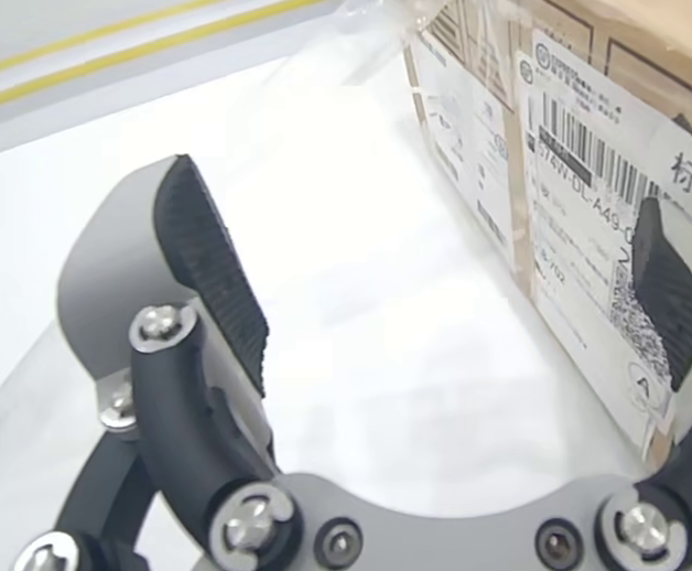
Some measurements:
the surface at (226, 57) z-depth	1.738 m
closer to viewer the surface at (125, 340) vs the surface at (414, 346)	the surface at (125, 340)
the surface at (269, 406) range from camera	0.251 m
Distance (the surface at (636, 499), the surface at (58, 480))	0.259 m
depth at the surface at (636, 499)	0.062 m
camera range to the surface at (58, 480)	0.263 m
